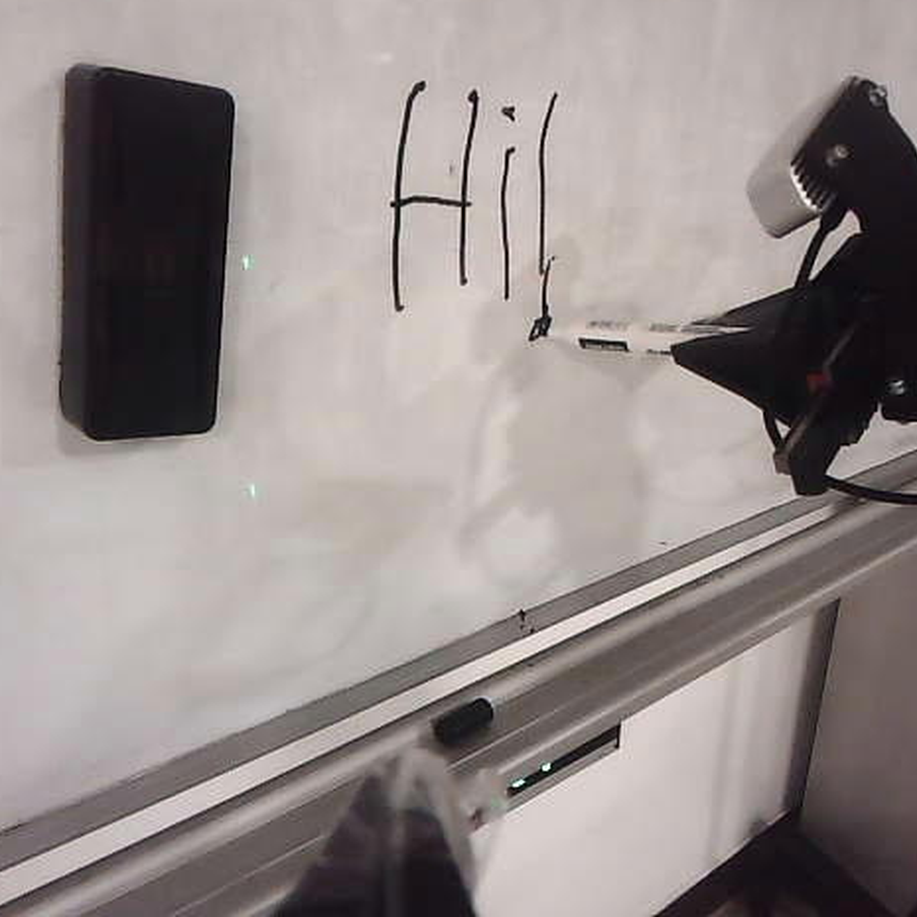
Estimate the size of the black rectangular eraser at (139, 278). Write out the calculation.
Actual size ≈ 12.4 cm
Edge pixels: (131, 436), (150, 76)
Apparent size = √((150 − 131)² + (436 − 76)²) = 361 px
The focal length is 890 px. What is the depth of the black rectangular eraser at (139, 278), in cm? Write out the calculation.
Distance = focal length × actual size ÷ apparent size = 890 × 12.4 ÷ 361 = 30.6 cm
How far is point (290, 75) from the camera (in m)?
0.34
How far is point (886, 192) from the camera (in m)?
0.31
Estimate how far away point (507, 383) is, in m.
0.47
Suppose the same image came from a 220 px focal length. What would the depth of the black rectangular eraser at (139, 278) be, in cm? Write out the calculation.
Distance = focal length × actual size ÷ apparent size = 220 × 12.4 ÷ 361 = 7.6 cm
